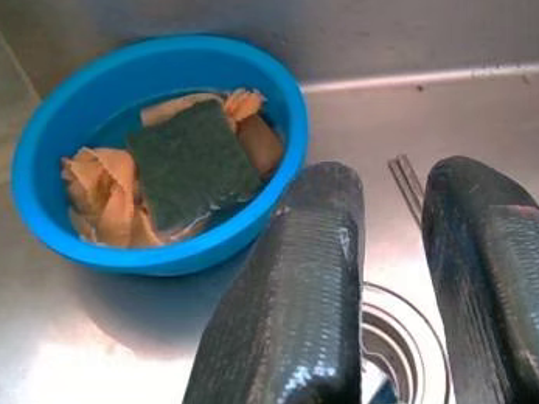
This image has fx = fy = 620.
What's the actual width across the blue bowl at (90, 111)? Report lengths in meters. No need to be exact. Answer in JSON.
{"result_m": 0.16}
